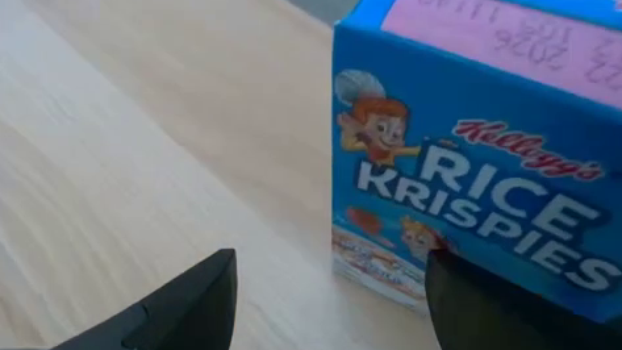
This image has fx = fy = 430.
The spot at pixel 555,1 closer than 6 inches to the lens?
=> Yes
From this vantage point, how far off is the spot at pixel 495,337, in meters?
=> 0.075
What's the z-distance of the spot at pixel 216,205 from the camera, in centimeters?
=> 18.7
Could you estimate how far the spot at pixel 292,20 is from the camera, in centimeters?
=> 24.3
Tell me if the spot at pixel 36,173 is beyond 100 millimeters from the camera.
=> Yes
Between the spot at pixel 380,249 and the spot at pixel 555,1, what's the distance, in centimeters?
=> 7.5
